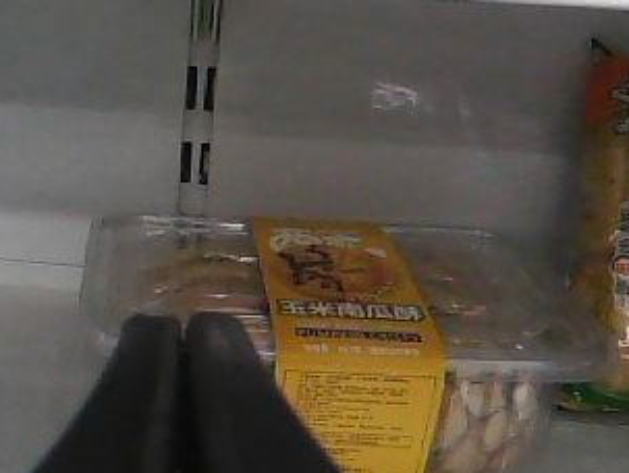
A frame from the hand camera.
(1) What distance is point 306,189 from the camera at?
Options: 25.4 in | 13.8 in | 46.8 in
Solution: 25.4 in
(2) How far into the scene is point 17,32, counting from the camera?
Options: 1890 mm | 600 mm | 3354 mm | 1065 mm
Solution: 600 mm
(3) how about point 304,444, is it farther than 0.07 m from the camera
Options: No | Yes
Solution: Yes
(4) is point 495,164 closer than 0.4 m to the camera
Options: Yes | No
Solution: No
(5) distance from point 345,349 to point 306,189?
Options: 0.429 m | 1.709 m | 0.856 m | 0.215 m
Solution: 0.215 m
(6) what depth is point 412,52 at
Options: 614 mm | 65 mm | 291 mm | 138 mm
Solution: 614 mm
